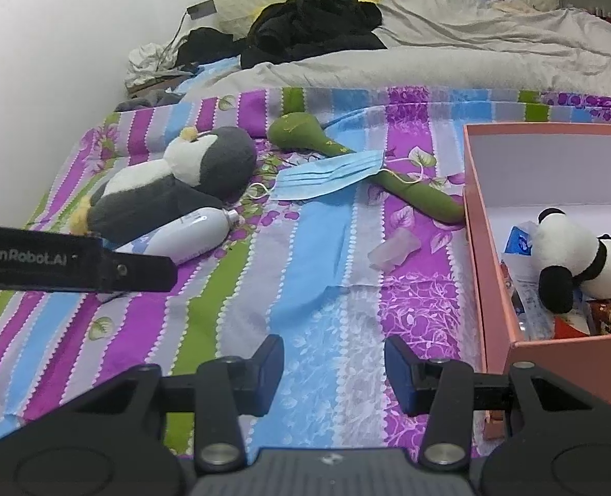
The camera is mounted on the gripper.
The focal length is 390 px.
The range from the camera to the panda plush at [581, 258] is 0.248 metres.
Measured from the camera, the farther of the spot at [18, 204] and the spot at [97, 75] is the spot at [97, 75].
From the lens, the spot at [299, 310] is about 0.397 metres away.
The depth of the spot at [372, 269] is 0.428 metres.
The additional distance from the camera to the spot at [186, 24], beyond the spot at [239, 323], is 1.545 metres.
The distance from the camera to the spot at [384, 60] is 0.747 metres.
